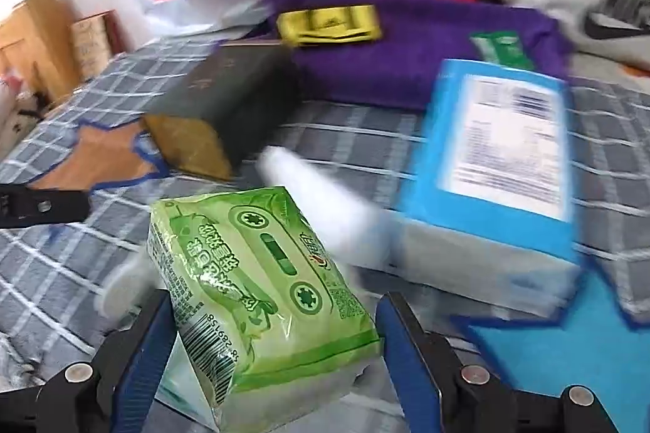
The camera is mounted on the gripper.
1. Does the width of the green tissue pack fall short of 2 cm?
Nope.
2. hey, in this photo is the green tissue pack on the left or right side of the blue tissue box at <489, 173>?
Left.
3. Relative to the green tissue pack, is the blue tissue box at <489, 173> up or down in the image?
Up.
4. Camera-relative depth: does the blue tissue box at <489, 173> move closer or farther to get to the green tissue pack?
Closer.
